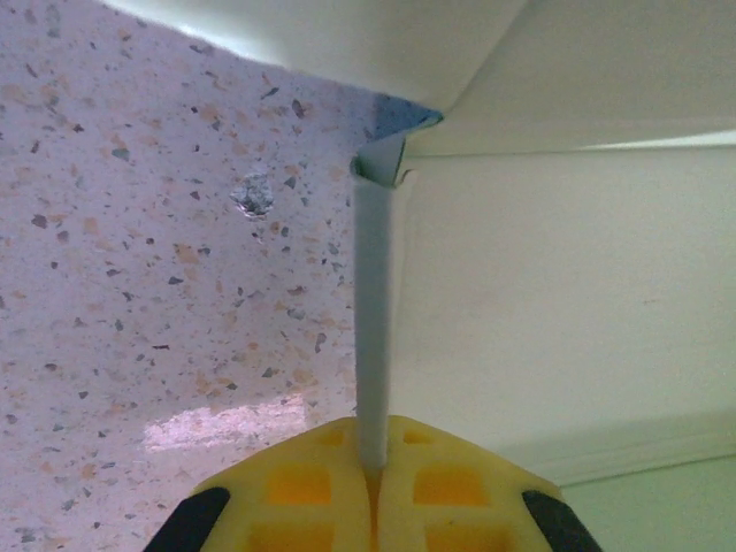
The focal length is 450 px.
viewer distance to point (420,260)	0.106m.
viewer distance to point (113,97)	0.082m.
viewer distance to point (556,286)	0.117m.
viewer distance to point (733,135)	0.118m.
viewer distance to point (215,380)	0.101m.
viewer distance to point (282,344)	0.103m.
